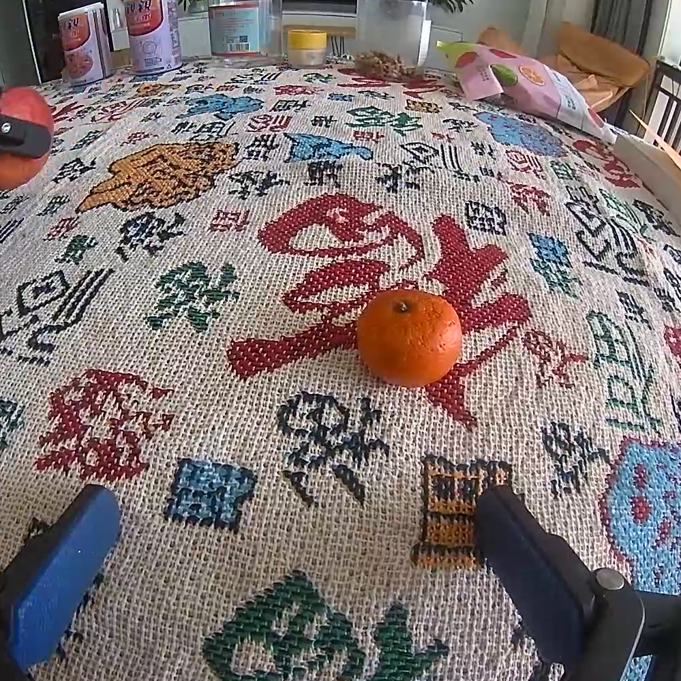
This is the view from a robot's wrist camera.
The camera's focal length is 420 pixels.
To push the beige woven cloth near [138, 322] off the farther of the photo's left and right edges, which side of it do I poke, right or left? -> Left
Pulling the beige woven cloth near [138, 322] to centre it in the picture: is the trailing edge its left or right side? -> Left
